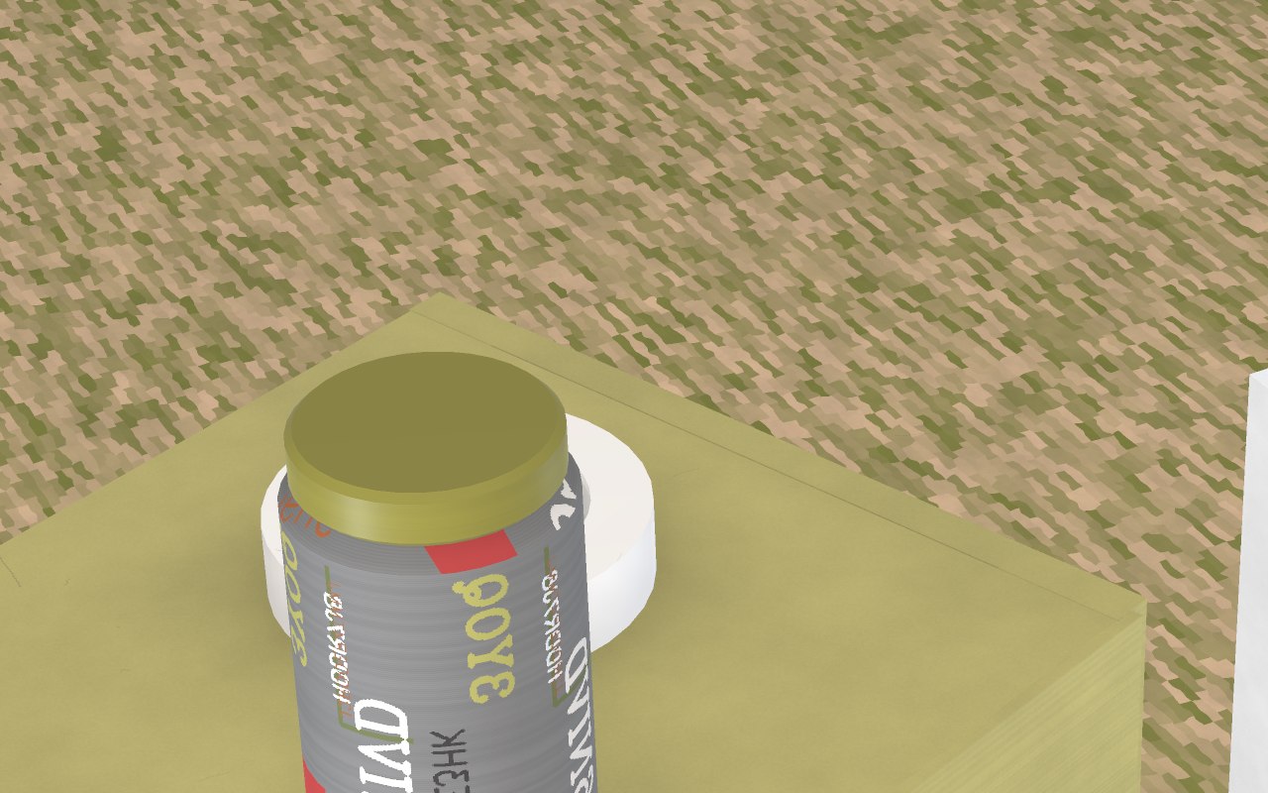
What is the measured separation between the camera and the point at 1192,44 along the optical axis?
4.61 m

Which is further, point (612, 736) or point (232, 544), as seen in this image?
point (232, 544)

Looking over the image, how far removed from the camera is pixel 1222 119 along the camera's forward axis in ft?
14.62

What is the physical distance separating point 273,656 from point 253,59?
356.8cm

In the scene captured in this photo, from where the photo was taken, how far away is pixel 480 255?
13.973 feet

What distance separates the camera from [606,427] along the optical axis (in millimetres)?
1236

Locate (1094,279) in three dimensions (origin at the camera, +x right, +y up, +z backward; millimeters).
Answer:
(470, 120, -4171)

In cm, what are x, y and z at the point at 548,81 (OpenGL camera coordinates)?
(-9.6, 35.3, -459.0)

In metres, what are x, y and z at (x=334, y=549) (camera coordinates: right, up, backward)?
(-0.071, -0.036, -0.969)

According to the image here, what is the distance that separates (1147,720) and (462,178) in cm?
119.6

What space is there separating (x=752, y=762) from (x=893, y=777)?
3.8 centimetres

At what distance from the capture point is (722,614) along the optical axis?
1.15 m

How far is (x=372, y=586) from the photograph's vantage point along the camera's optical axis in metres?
0.97

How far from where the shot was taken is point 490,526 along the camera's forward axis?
3.161ft

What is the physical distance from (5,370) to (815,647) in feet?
9.97

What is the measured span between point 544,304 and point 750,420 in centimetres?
31.2

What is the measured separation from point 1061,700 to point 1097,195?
3.23m

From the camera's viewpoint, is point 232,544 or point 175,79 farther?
point 175,79

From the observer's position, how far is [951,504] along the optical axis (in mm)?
3824

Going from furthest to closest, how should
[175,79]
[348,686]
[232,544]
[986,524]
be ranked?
[175,79]
[986,524]
[232,544]
[348,686]

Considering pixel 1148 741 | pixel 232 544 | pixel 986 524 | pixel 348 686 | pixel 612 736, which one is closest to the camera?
pixel 348 686

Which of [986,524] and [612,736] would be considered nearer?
[612,736]

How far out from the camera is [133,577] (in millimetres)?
1176
